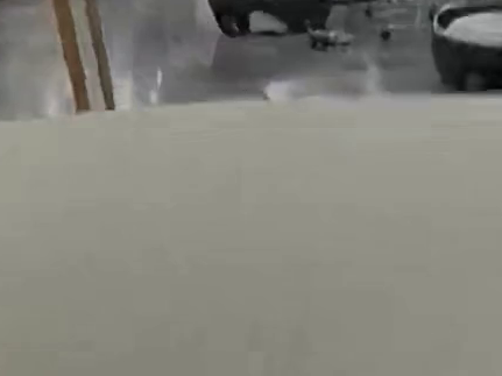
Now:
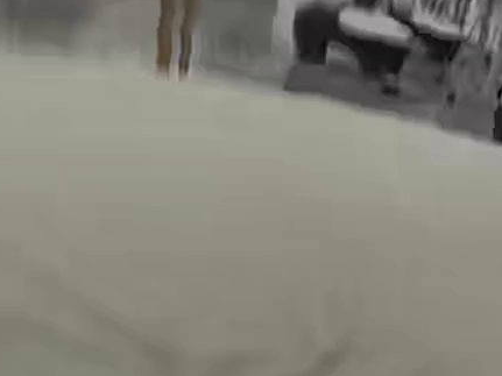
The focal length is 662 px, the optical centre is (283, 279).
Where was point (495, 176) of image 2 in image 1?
[440, 137]
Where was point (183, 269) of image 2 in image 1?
out of view
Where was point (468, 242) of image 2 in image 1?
[419, 238]
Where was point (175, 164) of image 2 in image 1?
[89, 234]
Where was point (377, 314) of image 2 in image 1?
[328, 374]
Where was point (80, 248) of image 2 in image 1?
out of view
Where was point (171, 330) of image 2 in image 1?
out of view
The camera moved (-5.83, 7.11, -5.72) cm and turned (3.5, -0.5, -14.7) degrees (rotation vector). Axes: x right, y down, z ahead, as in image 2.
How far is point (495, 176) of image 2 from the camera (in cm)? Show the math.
Same point in image 1: (440, 137)
Lens distortion: too large to triangulate
Depth ≈ 93.9 cm
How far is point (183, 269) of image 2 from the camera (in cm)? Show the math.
Same point in image 1: out of view, so can't triangulate
Depth ≈ 50.6 cm
